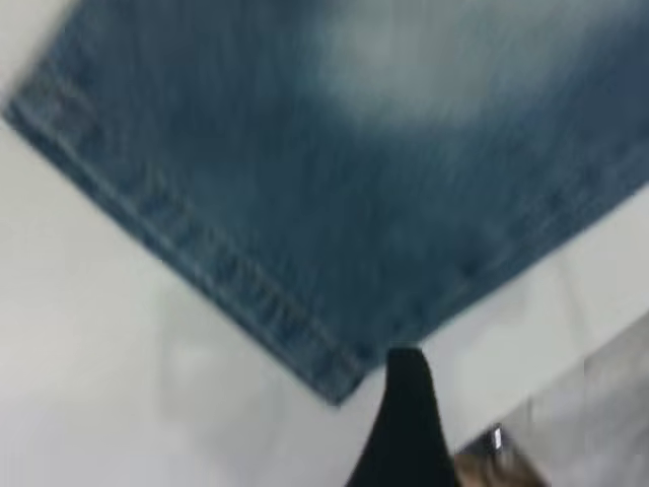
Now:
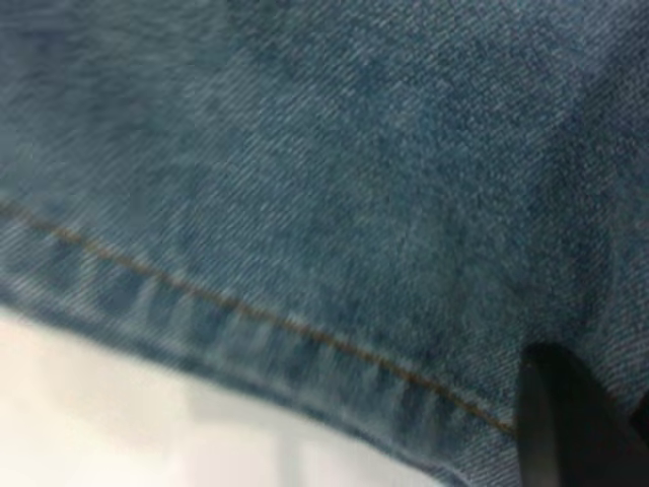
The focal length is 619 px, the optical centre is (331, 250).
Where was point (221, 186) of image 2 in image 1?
[293, 235]
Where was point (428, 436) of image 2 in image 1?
[350, 382]
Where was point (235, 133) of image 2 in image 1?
[307, 214]
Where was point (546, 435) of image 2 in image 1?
on the gripper
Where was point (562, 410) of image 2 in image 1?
on the gripper
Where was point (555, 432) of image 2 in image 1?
on the gripper
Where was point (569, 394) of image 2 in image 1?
on the gripper
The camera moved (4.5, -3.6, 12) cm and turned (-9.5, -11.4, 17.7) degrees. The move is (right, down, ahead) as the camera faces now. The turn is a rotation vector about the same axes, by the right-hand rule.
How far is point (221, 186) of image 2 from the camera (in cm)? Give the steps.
Same point in image 1: (293, 235)
Lens distortion: small
With the camera's turn undone = (293, 235) rotated by (9.5, 11.4, -17.7) degrees = (396, 125)
Disparity in x = 396 − 221 = 175 px
Pixels from centre = 396 − 331 = 65 px
Depth = (focal length × move right − pixels from centre × move ahead) / disparity = (619 × 4.5 − 65 × 12) / 175 = (2785.5 − 780) / 175 = 2005.5 / 175 = 11.5 cm
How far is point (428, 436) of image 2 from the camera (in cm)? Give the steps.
Same point in image 1: (350, 382)
Lens distortion: small
With the camera's turn undone = (350, 382) rotated by (9.5, 11.4, -17.7) degrees = (497, 250)
Disparity in y = 250 − 436 = -186 px
Pixels from centre = 250 − 250 = 0 px
Depth = (focal length × move down − pixels from centre × move ahead) / disparity = (619 × (-3.6) − 0 × 12) / (-186) = (-2228.4 − 0) / (-186) = -2228.4 / (-186) = 12.0 cm
